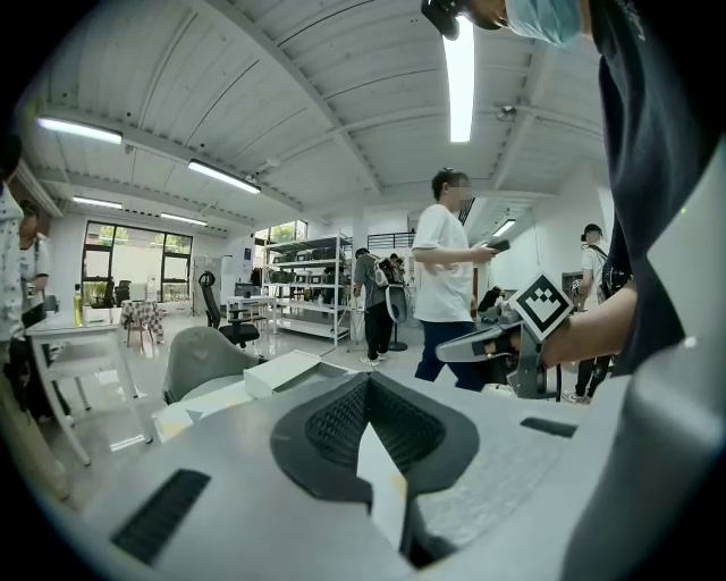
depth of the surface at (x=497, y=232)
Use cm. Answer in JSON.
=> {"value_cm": 378.1}
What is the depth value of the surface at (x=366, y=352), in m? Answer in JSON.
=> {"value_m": 2.599}
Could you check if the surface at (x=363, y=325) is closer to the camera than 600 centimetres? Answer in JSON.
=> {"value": true}
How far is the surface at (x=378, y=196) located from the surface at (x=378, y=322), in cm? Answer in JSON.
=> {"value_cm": 244.5}
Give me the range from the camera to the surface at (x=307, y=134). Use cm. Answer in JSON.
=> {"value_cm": 172.7}
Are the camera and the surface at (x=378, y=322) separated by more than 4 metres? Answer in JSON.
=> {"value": false}
